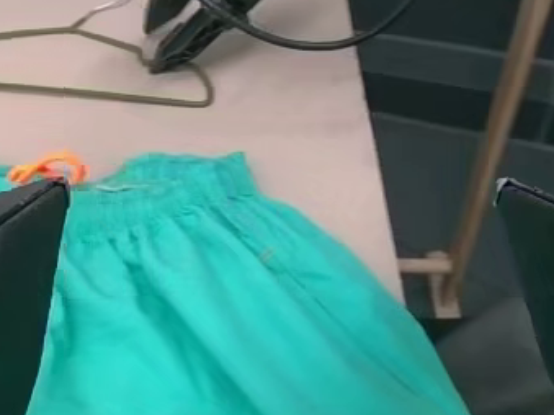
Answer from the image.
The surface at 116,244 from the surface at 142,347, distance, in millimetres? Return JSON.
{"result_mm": 61}

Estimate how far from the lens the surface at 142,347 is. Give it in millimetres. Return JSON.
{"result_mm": 296}

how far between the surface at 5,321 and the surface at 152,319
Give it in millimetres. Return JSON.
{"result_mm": 236}

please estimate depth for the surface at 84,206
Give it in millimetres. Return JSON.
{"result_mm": 338}

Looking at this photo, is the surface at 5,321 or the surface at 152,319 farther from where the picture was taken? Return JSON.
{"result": "surface at 152,319"}

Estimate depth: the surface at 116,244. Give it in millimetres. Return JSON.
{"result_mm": 330}

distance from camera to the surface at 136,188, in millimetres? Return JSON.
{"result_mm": 355}

